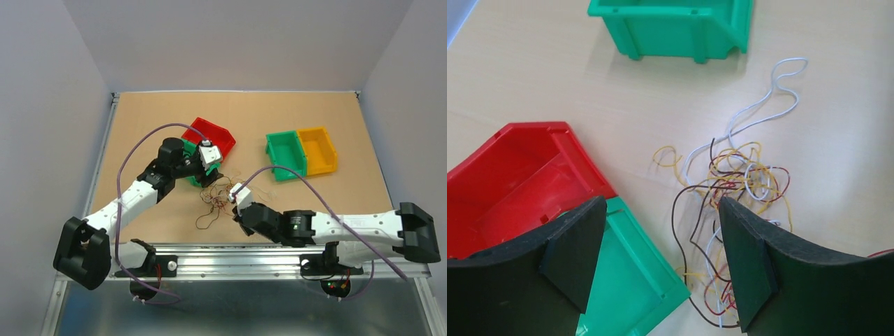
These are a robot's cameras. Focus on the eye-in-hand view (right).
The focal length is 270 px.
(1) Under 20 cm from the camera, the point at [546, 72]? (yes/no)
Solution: No.
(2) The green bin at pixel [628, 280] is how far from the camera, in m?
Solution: About 0.287 m.
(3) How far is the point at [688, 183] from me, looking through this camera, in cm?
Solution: About 30.7 cm.
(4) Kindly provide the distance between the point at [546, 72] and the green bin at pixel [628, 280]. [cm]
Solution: About 31.0 cm.
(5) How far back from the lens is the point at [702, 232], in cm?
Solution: About 28.9 cm.
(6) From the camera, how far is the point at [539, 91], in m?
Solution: About 0.386 m.
